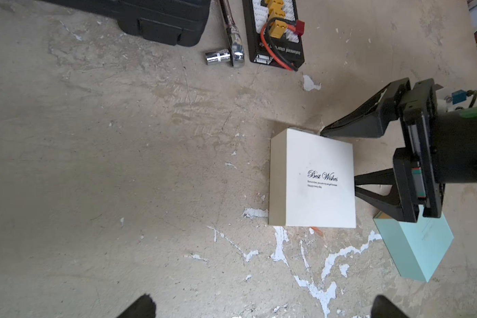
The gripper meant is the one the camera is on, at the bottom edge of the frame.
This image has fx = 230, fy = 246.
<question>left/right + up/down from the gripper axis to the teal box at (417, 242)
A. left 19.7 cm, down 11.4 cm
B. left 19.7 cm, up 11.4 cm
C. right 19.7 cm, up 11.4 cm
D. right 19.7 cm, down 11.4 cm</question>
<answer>D. right 19.7 cm, down 11.4 cm</answer>
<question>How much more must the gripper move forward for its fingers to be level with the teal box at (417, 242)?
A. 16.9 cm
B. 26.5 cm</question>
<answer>A. 16.9 cm</answer>
